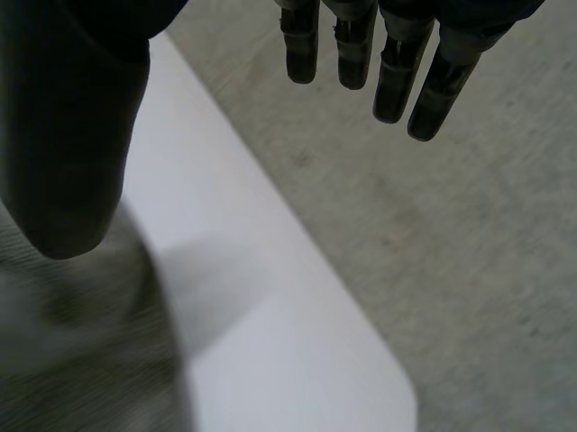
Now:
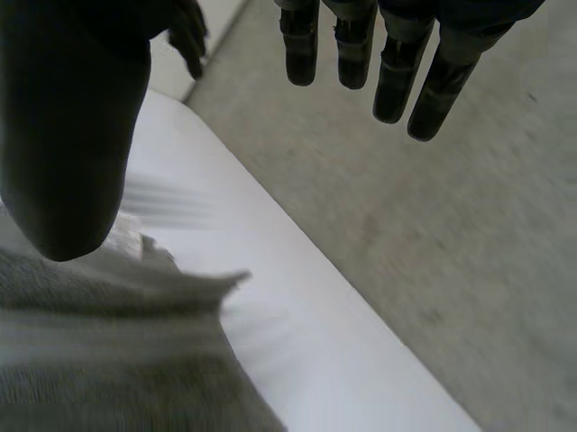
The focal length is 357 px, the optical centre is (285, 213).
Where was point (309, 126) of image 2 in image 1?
out of view
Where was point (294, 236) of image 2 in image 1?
[175, 65]
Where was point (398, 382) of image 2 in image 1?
[251, 205]
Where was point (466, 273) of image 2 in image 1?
[337, 119]
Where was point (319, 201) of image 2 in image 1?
[209, 33]
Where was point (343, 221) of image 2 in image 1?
[231, 59]
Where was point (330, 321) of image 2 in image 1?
[190, 140]
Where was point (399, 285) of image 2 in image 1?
[276, 128]
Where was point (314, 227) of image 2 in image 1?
[201, 63]
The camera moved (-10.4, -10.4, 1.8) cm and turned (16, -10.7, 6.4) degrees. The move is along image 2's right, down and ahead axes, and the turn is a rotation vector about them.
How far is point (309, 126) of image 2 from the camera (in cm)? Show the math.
In image 1: out of view, so can't triangulate
Estimated depth ≈ 74.5 cm
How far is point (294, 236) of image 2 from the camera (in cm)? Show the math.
In image 1: (175, 65)
Lens distortion: small
Corrected for the turn = (175, 65) rotated by (-16, 10.7, -6.4) degrees = (241, 184)
Parallax in x = 241 − 294 = -53 px
Pixels from centre = 241 − 285 = -44 px
Depth = (focal length × move right − pixels from centre × move ahead) ÷ parallax = (357 × (-10.4) − (-44) × 1.8) ÷ (-53) = (-3712.8 − (-79.2)) ÷ (-53) = -3633.6 ÷ (-53) = 68.6 cm
